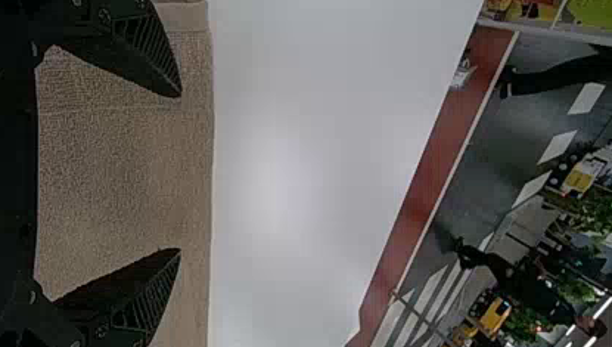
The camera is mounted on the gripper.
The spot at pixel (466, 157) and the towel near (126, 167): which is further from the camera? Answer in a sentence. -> The spot at pixel (466, 157) lies farther out.
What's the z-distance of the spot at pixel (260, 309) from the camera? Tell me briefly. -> Somewhere near 45 cm.
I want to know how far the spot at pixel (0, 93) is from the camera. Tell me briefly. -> Roughly 8 cm.
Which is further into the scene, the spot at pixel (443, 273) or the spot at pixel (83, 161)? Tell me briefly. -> Looks like the spot at pixel (443, 273).
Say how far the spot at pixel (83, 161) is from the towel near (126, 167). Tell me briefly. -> Around 3 cm, point to point.
